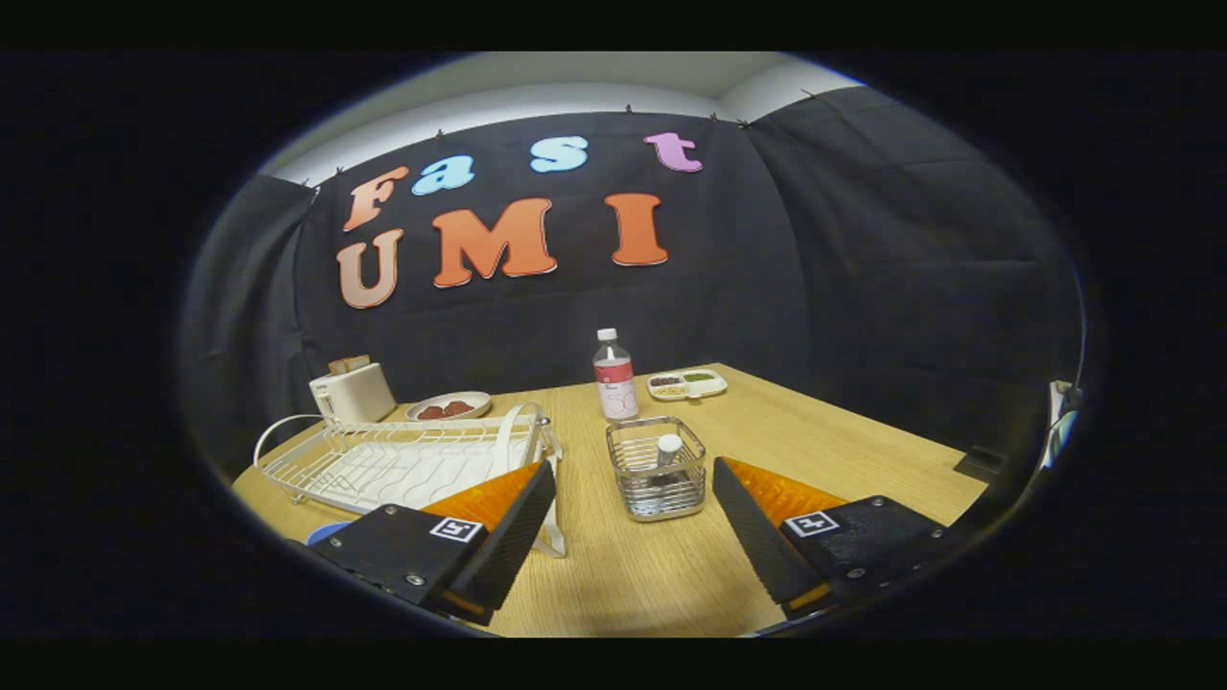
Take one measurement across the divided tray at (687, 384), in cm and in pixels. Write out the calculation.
Physical size ≈ 15.2 cm
Opposite edges: (648, 388), (726, 381)
Size in pixels = √((726 - 648)² + (388 - 381)²) = 78 px
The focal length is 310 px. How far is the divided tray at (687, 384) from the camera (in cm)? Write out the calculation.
Distance = focal length × physical size / size in pixels = 310 × 15.2 / 78 = 60.4 cm
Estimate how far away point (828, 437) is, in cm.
32.3
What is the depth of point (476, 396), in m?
0.669
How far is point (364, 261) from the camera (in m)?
0.646
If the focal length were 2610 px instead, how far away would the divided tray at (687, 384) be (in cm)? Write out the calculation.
Distance = focal length × physical size / size in pixels = 2610 × 15.2 / 78 = 508.6 cm
